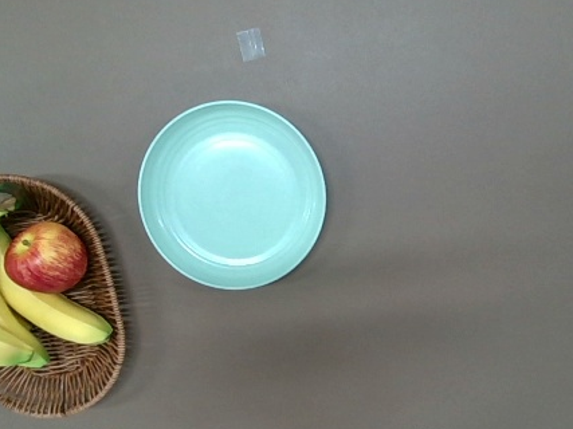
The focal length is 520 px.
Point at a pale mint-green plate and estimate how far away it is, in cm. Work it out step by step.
Location: (231, 188)
Edge pixels: (138, 195), (325, 195)
Apparent size = 325 - 138 = 187 px
Physical size ≈ 19.7 cm
Distance = focal length · physical size / apparent size = 520 · 19.7 / 187 = 54.8 cm
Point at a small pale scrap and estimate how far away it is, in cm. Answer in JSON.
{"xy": [251, 47], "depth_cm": 53.5}
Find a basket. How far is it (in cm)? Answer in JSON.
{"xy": [78, 376], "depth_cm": 60.8}
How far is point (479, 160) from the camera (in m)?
0.545
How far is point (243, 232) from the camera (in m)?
0.568
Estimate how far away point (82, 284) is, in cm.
58.5
